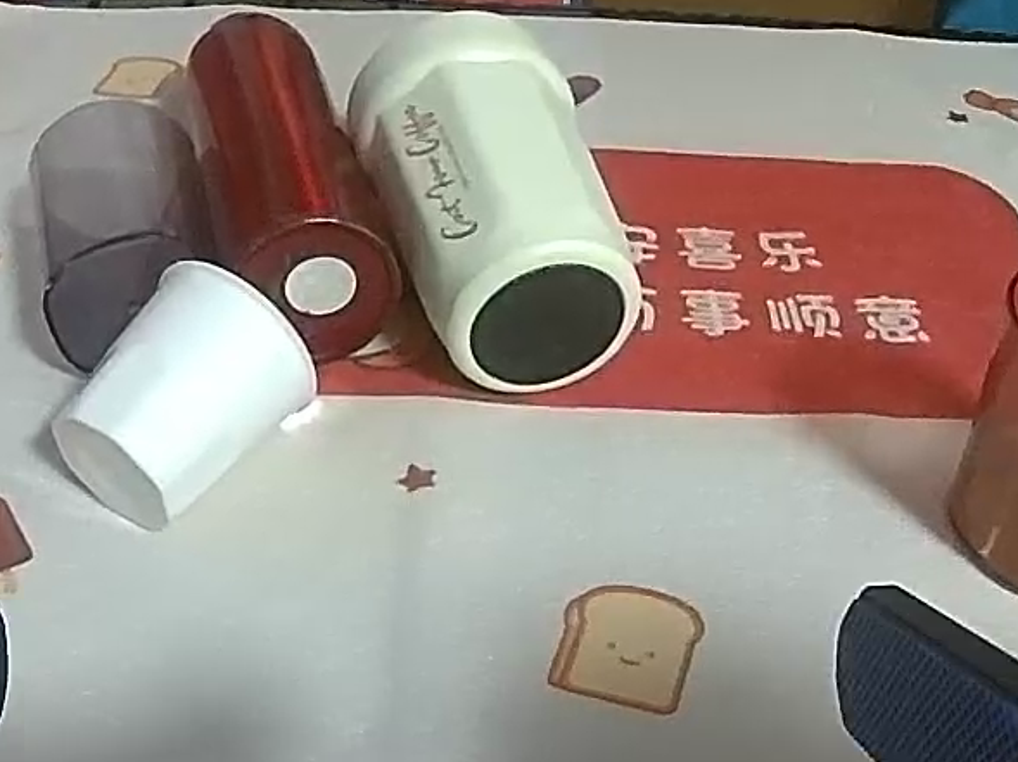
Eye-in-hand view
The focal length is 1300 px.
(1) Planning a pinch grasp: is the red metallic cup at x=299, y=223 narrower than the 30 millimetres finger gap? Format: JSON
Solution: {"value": false}
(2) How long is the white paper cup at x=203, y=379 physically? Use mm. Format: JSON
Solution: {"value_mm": 83}
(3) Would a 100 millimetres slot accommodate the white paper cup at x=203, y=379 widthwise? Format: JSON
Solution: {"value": true}
